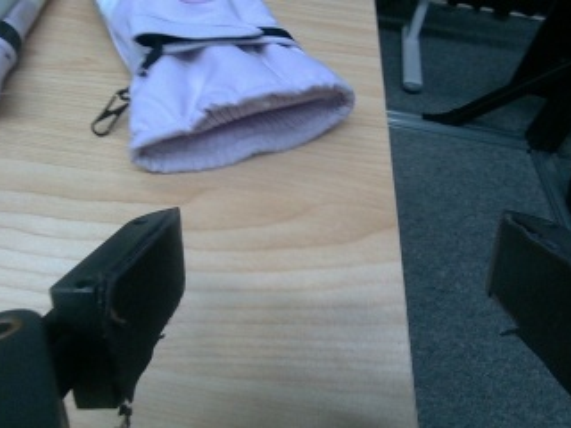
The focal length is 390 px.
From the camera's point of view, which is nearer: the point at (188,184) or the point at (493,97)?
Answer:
The point at (188,184) is in front.
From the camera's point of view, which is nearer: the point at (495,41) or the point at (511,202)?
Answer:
The point at (511,202) is in front.
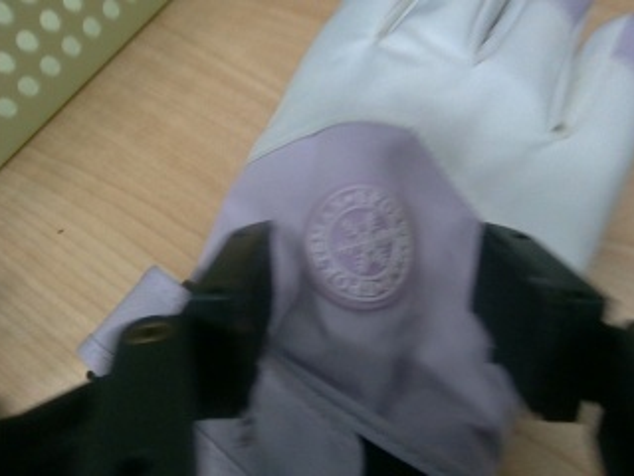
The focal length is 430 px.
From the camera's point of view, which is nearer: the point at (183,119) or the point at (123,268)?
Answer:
The point at (123,268) is in front.
